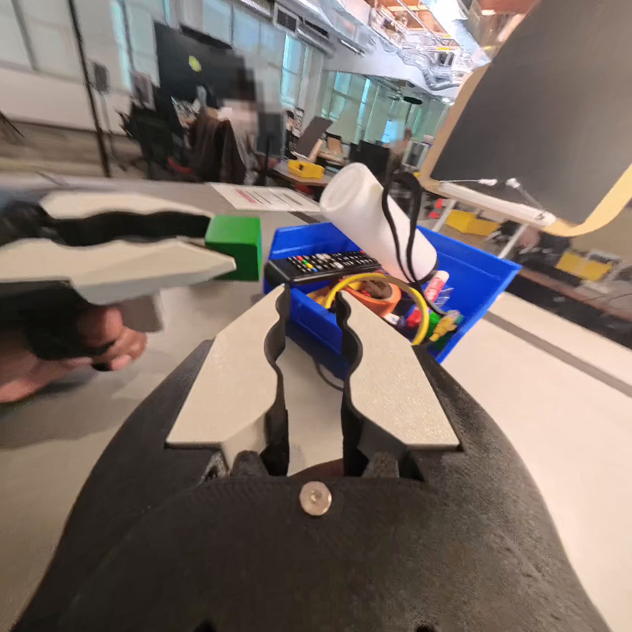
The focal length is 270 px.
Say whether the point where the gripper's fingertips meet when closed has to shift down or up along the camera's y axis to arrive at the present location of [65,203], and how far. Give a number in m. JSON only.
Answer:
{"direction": "up", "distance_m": 0.044}

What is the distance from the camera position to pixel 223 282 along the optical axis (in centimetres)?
37.1

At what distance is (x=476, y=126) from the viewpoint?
20.35 inches

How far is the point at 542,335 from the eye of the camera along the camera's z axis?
17.56 inches

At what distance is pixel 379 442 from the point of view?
6.8 centimetres

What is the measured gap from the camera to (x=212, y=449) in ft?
0.20

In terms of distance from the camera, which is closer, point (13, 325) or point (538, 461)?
point (13, 325)

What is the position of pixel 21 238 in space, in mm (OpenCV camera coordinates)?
(-152, -40, 137)

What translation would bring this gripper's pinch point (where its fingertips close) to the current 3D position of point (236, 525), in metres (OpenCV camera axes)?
(-0.012, 0.052, -0.106)

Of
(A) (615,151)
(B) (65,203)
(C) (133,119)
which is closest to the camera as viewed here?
(B) (65,203)

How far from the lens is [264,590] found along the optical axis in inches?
1.57

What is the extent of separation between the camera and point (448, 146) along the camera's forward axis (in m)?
0.55

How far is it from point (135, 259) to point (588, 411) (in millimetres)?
464

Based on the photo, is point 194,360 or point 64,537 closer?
point 64,537

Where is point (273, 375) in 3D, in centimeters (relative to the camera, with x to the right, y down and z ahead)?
(-1.3, 1.8, 8.2)

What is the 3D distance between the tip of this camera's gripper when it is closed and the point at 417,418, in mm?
97

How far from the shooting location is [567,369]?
377 mm

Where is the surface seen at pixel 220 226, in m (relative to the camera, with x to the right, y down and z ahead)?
(-0.049, -0.046, 0.135)

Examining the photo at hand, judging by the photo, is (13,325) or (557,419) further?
(557,419)

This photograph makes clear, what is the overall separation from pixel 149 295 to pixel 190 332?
156mm

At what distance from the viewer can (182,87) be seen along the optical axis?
4.34 metres

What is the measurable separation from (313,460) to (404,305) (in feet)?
0.97

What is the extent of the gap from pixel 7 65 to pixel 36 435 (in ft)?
21.78

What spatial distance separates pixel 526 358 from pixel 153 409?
459mm

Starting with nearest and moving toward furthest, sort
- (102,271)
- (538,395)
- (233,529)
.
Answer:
(233,529), (102,271), (538,395)

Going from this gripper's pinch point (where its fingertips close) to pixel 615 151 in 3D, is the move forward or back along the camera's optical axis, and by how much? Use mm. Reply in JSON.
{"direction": "forward", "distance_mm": 243}

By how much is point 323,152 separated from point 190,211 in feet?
18.13
